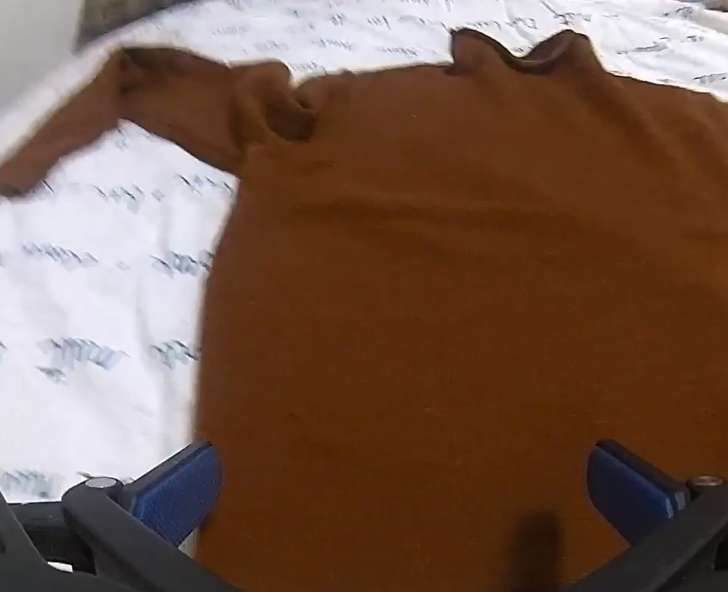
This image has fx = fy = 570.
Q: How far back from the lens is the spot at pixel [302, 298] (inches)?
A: About 9.8 in from the camera.
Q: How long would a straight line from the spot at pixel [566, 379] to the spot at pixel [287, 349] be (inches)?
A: Estimated: 4.4 in.
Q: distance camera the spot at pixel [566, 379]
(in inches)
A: Its depth is about 8.1 in.
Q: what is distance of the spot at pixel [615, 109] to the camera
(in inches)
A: The depth is 14.4 in.
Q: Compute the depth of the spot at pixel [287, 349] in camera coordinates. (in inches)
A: I'd estimate 9.0 in.
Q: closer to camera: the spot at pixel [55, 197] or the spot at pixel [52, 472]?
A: The spot at pixel [52, 472] is nearer.
